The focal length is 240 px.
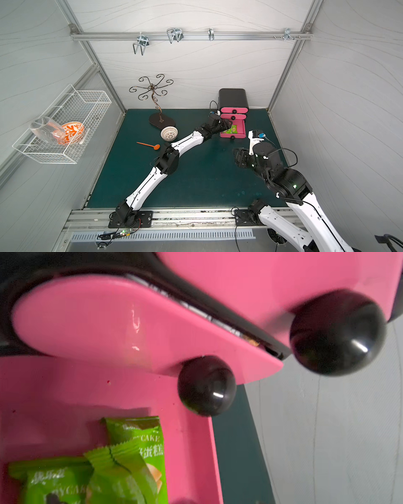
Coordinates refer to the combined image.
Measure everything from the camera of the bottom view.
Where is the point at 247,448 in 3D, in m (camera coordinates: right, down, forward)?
(0.065, 0.097, 0.367)

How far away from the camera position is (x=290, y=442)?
1.418 feet

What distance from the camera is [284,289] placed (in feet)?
0.273

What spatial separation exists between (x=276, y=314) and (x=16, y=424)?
0.133 meters

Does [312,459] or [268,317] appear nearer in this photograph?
[268,317]

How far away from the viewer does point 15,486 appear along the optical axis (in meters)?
0.105

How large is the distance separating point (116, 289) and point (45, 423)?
10.3 cm

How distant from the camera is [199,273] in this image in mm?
65

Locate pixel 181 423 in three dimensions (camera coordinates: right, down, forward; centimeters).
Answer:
(-2.0, 3.9, 21.9)

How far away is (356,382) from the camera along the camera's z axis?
1.294 feet

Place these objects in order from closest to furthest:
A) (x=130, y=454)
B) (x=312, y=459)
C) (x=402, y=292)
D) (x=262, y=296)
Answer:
(x=262, y=296), (x=402, y=292), (x=130, y=454), (x=312, y=459)

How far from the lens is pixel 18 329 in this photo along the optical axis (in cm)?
6.5

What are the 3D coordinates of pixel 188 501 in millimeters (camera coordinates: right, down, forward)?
(-12, 100, 208)

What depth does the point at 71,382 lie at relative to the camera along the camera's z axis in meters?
0.142

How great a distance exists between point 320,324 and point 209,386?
4.6 cm

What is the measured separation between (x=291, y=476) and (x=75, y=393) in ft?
1.288

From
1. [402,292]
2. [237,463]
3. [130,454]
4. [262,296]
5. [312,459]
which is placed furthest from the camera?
[312,459]

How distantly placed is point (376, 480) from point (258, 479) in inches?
6.25

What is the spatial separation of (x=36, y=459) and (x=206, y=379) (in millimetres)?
93

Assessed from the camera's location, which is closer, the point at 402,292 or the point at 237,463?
the point at 402,292

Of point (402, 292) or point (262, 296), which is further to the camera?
point (402, 292)

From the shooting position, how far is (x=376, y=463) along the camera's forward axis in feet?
1.241

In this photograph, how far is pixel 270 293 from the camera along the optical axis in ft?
0.272
